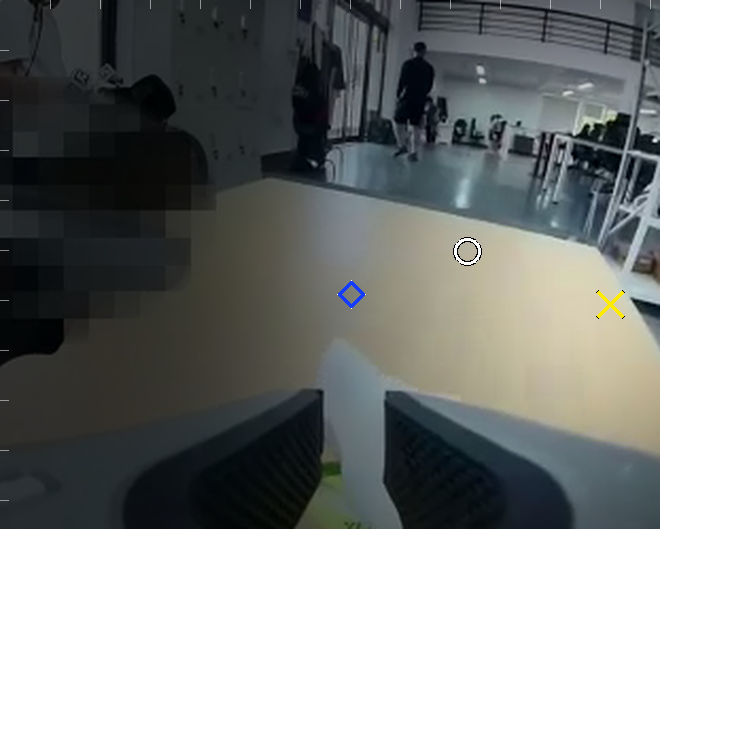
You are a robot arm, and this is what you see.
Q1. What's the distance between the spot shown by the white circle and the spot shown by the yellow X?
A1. 282mm.

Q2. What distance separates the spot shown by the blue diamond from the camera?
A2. 463mm.

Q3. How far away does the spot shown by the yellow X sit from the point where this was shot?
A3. 437mm.

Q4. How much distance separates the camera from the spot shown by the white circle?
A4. 607mm.

